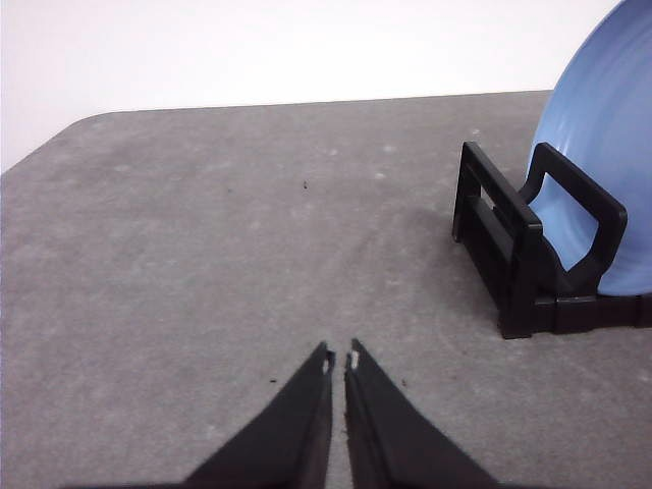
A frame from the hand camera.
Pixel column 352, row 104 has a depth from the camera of 0.69 meters.
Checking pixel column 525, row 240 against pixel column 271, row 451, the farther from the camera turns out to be pixel column 525, row 240.
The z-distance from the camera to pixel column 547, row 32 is 0.66 meters.
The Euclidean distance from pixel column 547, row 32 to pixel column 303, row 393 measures 0.72 meters.
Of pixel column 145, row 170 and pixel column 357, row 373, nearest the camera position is pixel column 357, row 373.
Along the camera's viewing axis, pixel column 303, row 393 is 0.09 meters out.
